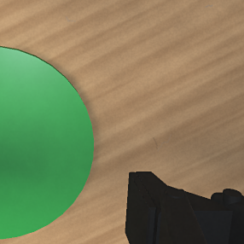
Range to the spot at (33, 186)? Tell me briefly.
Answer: The distance between the lens and the spot at (33, 186) is 0.167 m.
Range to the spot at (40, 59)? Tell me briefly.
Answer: The distance between the lens and the spot at (40, 59) is 0.152 m.
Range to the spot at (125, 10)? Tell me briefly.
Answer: The distance between the lens and the spot at (125, 10) is 0.157 m.
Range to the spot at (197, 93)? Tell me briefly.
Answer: The distance between the lens and the spot at (197, 93) is 0.175 m.
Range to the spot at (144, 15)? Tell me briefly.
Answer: The distance between the lens and the spot at (144, 15) is 0.159 m.
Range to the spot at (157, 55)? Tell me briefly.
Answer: The distance between the lens and the spot at (157, 55) is 0.166 m.
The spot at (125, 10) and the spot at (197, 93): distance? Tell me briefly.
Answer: Between the spot at (125, 10) and the spot at (197, 93), the distance is 0.047 m.
